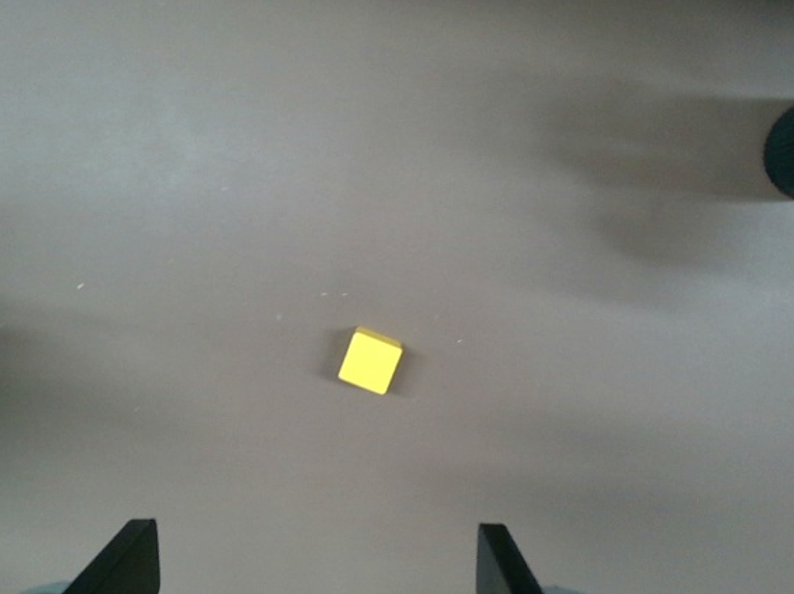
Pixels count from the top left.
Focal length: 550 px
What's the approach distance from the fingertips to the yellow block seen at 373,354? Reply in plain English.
The axial distance from the jaws to the yellow block seen at 373,354 is 39cm.
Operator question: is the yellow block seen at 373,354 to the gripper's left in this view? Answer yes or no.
no
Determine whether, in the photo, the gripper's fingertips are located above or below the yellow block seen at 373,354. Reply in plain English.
The gripper's fingertips appear below the yellow block seen at 373,354 in the photo.
